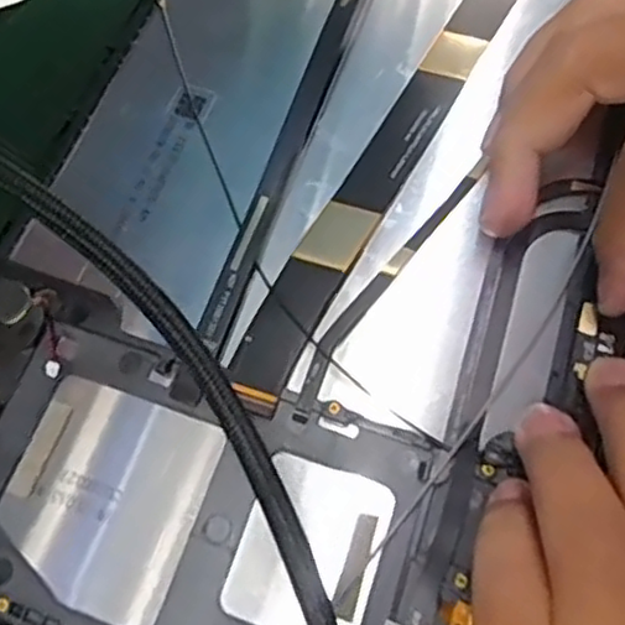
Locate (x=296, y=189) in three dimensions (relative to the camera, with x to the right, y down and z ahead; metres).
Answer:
(-0.004, -0.031, 0.194)

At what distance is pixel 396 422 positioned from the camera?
0.571ft

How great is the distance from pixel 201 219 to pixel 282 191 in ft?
0.07

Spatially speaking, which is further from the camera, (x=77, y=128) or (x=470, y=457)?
(x=77, y=128)

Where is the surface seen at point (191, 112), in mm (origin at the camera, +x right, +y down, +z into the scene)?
(-33, -55, 205)

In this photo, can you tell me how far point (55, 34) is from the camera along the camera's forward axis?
0.851 ft

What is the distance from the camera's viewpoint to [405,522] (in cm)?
16.9

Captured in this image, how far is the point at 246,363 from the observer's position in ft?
0.59

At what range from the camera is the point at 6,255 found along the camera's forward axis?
19.5 centimetres

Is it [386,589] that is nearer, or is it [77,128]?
[386,589]

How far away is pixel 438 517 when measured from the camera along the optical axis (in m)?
0.17

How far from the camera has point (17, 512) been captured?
0.18m

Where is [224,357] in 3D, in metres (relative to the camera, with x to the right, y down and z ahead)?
(-0.020, 0.009, 0.181)

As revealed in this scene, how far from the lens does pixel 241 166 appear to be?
0.646 ft

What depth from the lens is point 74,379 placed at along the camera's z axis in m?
0.18

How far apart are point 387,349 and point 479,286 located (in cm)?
2.6

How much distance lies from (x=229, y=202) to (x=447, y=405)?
0.07 m

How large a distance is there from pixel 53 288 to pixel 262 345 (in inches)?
2.10

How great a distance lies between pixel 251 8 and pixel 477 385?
0.12m

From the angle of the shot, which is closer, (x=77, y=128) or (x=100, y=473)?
(x=100, y=473)
